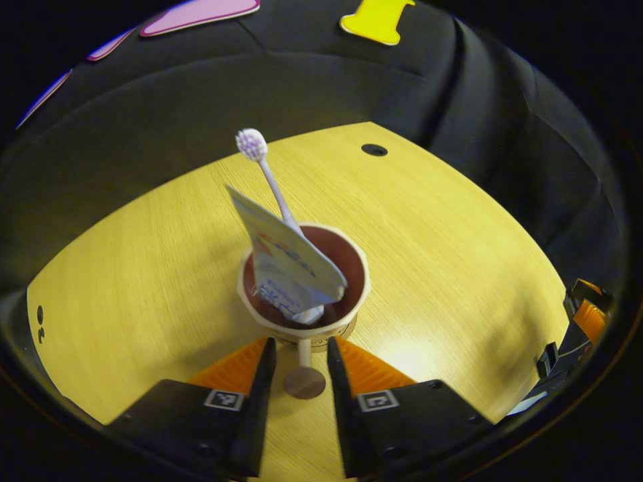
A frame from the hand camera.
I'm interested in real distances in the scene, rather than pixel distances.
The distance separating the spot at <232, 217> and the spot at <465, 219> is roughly 36.5cm.
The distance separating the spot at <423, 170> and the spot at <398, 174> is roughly 6.9cm.
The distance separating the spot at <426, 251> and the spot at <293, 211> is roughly 19.2cm.
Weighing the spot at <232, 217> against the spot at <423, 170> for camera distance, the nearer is the spot at <232, 217>.
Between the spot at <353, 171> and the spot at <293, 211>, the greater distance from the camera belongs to the spot at <353, 171>.
